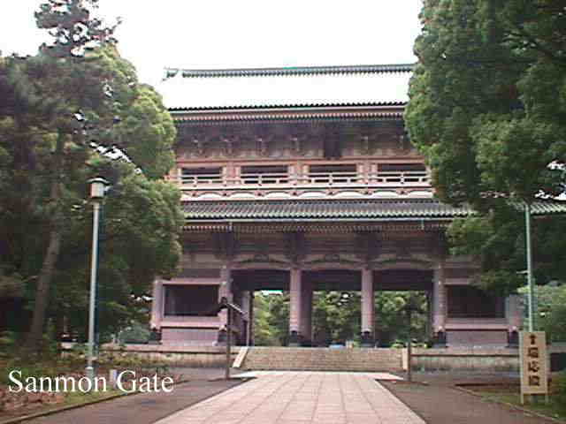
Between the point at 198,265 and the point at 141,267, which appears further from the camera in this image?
the point at 198,265

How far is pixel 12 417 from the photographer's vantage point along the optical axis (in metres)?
11.5

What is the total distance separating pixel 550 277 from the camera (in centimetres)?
1989

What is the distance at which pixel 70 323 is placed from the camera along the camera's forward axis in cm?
2308

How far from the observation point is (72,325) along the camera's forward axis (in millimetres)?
23125

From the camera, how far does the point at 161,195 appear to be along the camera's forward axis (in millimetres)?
23297

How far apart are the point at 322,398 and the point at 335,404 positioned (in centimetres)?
114

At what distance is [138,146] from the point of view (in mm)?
23172

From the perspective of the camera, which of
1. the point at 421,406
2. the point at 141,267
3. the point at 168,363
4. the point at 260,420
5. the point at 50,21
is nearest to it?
the point at 260,420

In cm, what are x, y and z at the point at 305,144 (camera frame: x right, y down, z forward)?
(108, -323, 3403)

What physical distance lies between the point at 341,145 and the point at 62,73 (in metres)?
17.4

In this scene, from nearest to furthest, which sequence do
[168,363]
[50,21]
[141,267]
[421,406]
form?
1. [421,406]
2. [50,21]
3. [141,267]
4. [168,363]

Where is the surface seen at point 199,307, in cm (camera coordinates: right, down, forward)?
(-421, 484, 3594)

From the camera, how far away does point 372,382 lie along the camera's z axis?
2192 cm

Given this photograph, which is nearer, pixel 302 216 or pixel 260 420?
pixel 260 420

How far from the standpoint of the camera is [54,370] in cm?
1709

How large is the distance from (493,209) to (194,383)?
9708 mm

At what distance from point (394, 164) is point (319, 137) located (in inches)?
149

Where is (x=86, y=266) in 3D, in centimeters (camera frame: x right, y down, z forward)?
(-602, 166, 2180)

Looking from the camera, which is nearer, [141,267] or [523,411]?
[523,411]

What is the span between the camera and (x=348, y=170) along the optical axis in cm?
3403

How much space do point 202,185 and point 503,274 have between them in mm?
17103

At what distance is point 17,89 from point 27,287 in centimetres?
890
